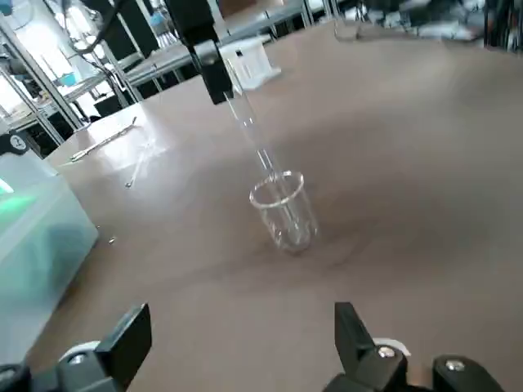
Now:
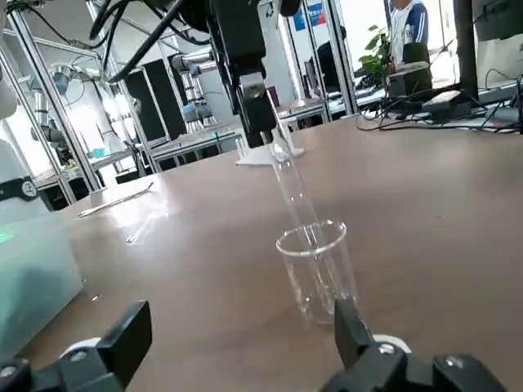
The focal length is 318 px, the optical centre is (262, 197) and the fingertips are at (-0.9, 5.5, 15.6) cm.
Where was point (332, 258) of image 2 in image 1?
[295, 203]
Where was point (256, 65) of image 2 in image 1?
[207, 34]
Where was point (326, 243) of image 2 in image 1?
[289, 193]
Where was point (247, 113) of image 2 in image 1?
[205, 76]
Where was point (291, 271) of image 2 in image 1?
[264, 216]
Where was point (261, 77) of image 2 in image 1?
[212, 44]
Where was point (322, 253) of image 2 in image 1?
[286, 202]
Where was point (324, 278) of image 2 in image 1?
[291, 217]
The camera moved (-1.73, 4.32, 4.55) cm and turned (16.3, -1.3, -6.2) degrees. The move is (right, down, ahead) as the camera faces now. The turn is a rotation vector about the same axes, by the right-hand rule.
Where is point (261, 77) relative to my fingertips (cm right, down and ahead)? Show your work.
Match in image 1: (212, 44)
Lens distortion: small
Without the rotation = (212, 44) rotated by (-16.3, 1.3, 6.2) degrees = (234, 141)
Shift in y = 141 - 77 = 64 px
Pixels from centre = 141 - 197 = -56 px
Depth = (focal length * move down - pixels from centre * move ahead) / shift = (318 * 4.32 - (-56) * 4.55) / 64 = (1373.76 - (-254.8)) / 64 = 1628.56 / 64 = 25.4 cm
Right of the camera = (x - centre x) * depth / focal length = (261 - 262) * 25.4 / 318 = -0.1 cm
Down from the camera = (y - centre y) * depth / focal length = (77 - 197) * 25.4 / 318 = -9.6 cm
From the fingertips = (right, down, depth) - fingertips = (-0.1, -9.6, 25.4) - (-0.9, 5.5, 15.6) = (0.8, -15.1, 9.8) cm
Between the fingers? no
